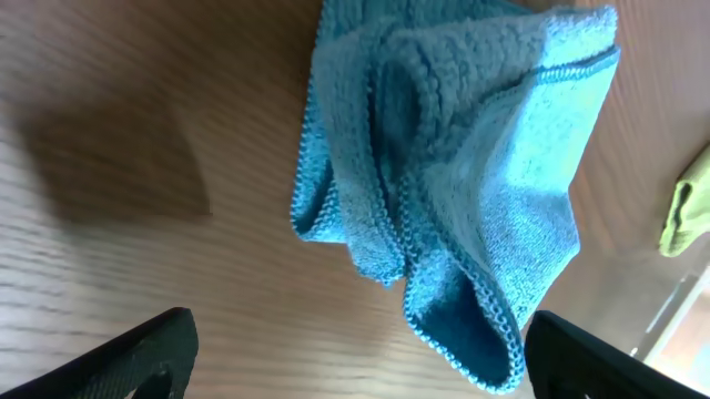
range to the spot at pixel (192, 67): 9.9 centimetres
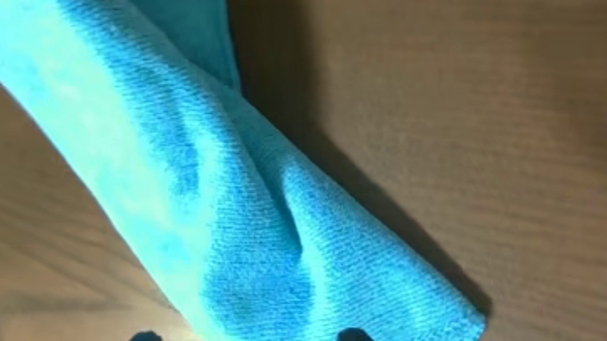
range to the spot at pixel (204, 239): 20.4 centimetres
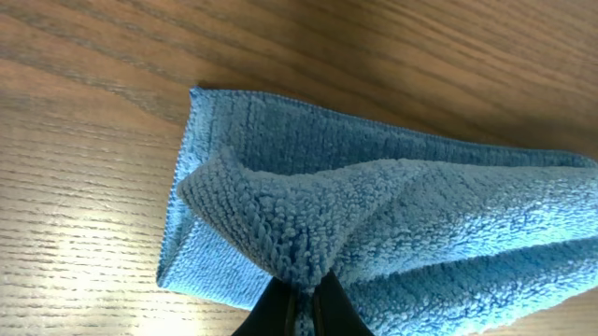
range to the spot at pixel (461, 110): 19.1 centimetres
